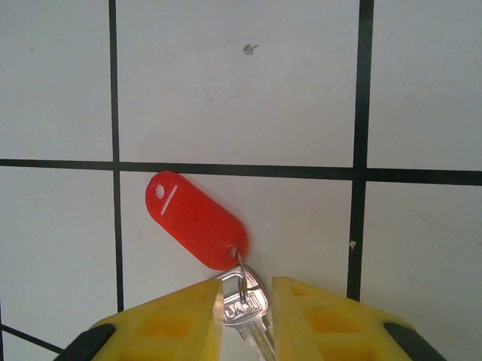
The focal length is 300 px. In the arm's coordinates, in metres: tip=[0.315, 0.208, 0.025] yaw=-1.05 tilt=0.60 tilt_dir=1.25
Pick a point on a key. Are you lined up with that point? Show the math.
Key: pixel (245, 307)
Where the gripper would land if lowered vertically: (263, 278)
Offset right in the picture: about -0.008 m
Offset up in the picture: about -0.013 m
Picture right, in the arm's axes = (cos(yaw), sin(yaw)) = (cos(-1.05), sin(-1.05)) = (0.498, -0.867)
Picture up, in the arm's axes = (-sin(yaw), cos(yaw)) = (0.867, 0.498)
Move = offset right * picture right + offset up * picture up = -0.008 * (0.498, -0.867) + (-0.013) * (0.867, 0.498) = (-0.015, 0.000) m
New position = tip + move = (0.315, 0.208) + (-0.015, 0.000) = (0.300, 0.208) m
Distance to move = sqrt((-0.015)^2 + 0.000^2) = 0.015 m
Lined up (within 0.02 m)? 0.015 < 0.02, so yes
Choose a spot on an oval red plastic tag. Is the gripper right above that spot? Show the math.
Oval red plastic tag: pixel (194, 218)
Where the gripper would land if lowered vertically: (263, 278)
Offset right in the picture: about -0.026 m
Offset up in the picture: about 0.021 m
Picture right, in the arm's axes = (cos(yaw), sin(yaw)) = (cos(-1.05), sin(-1.05)) = (0.498, -0.867)
Picture up, in the arm's axes = (-sin(yaw), cos(yaw)) = (0.867, 0.498)
Move = offset right * picture right + offset up * picture up = -0.026 * (0.498, -0.867) + 0.021 * (0.867, 0.498) = (0.005, 0.033) m
New position = tip + move = (0.315, 0.208) + (0.005, 0.033) = (0.320, 0.241) m
Distance to move = sqrt(0.005^2 + 0.033^2) = 0.033 m
Lined up (within 0.02 m)? 0.033 >= 0.02, so no
